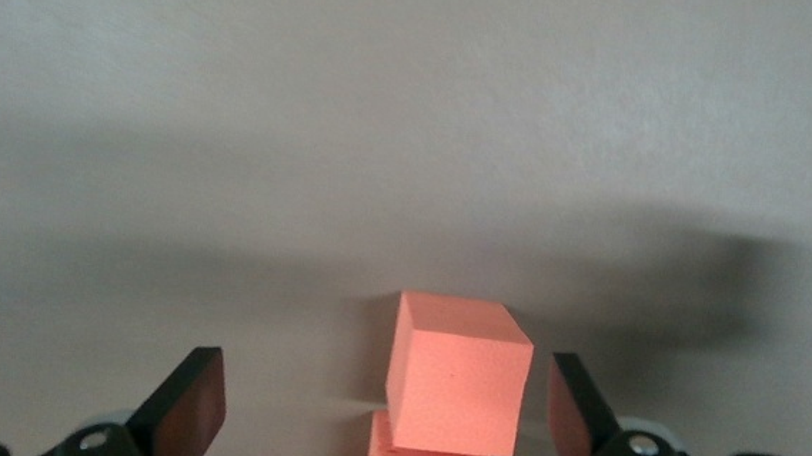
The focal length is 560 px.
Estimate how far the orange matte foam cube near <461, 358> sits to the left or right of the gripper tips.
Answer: right 1.1 inches
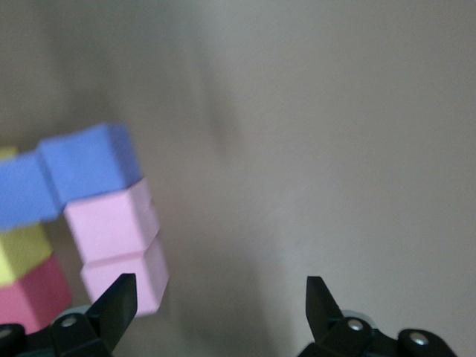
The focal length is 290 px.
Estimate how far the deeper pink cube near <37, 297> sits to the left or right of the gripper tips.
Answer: left 7.7 inches
